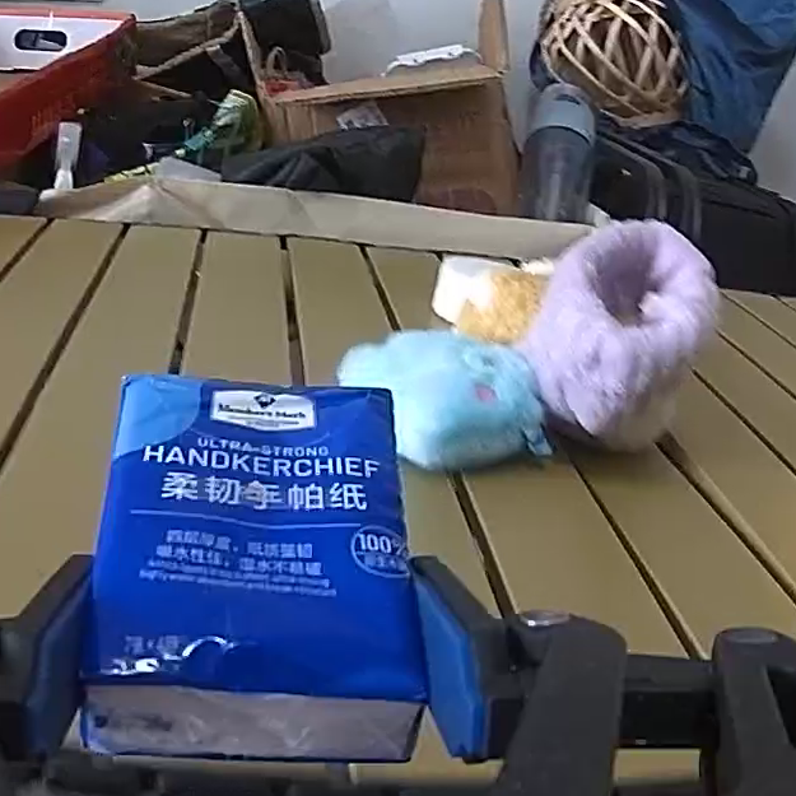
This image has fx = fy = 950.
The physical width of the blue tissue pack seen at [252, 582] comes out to 4.8cm.
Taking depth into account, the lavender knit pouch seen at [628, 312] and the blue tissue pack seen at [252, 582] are 29.8cm apart.
